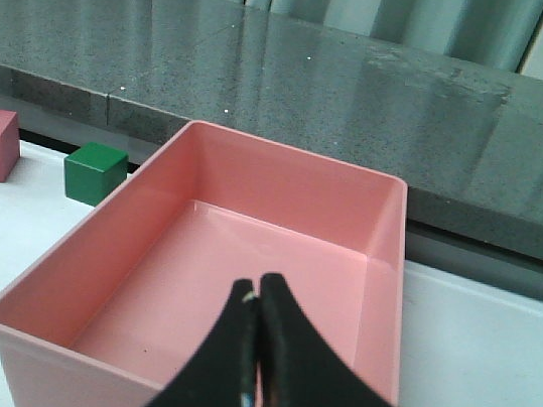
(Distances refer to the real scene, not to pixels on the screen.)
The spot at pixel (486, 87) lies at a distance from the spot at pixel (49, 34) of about 739 mm.
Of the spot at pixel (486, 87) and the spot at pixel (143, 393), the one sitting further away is the spot at pixel (486, 87).
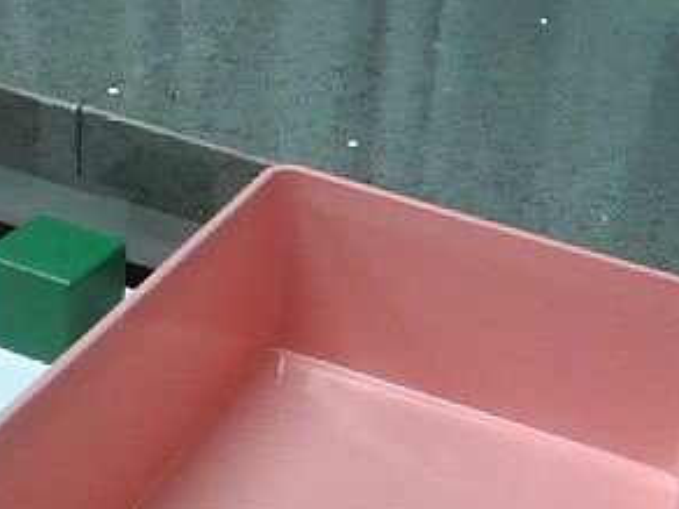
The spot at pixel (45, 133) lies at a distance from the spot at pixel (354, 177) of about 158 mm.
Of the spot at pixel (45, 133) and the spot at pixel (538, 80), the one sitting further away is the spot at pixel (538, 80).
